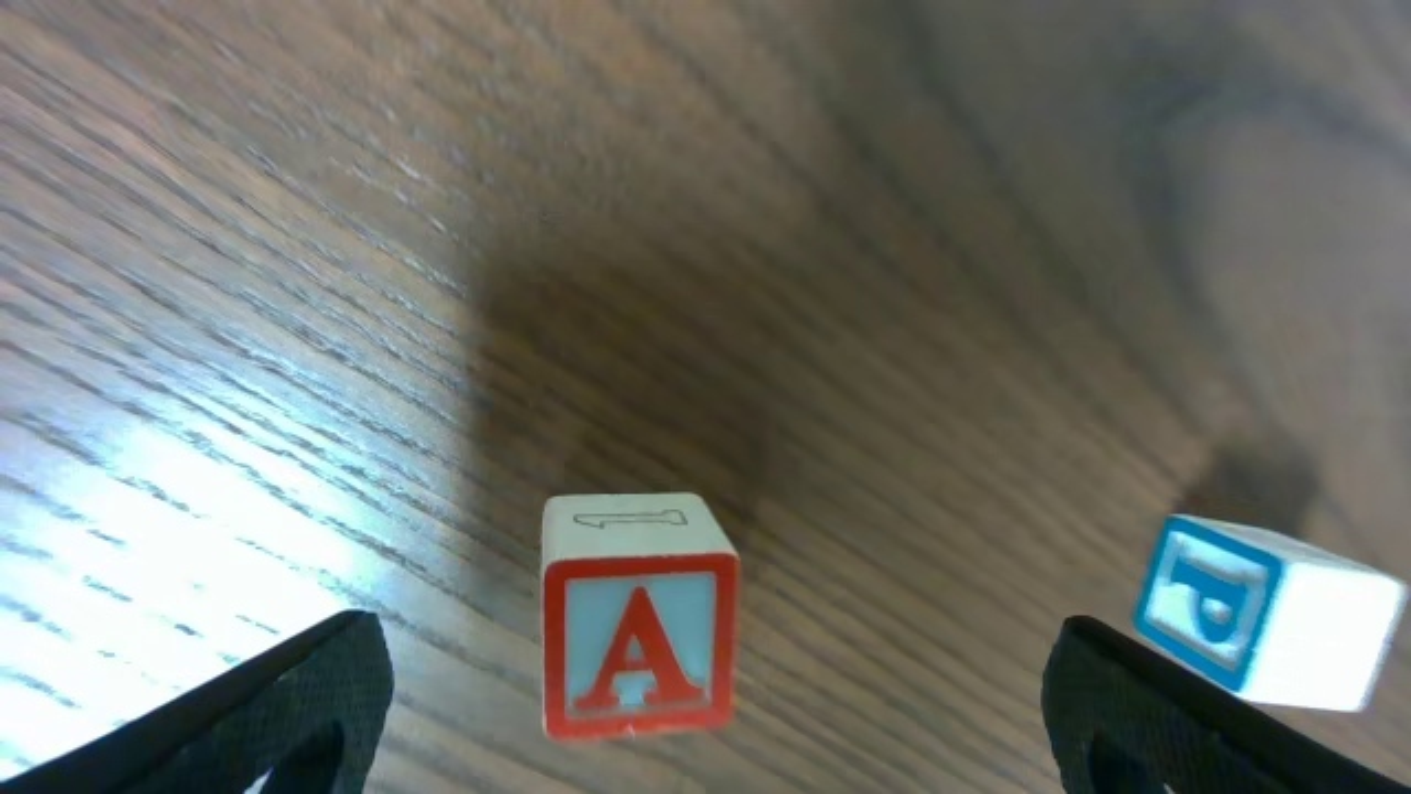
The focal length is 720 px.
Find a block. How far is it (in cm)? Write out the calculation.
Pixel: (640, 552)
Opposite edges: (640, 495), (640, 733)
Size in the image = 733 - 495 = 238 px
Real size ≈ 3.9 cm
Distance from the camera = focal length * real size / size in the image = 720 * 3.9 / 238 = 11.8 cm
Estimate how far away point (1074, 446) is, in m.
0.159
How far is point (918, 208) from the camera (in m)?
0.142
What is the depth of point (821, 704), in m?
0.156
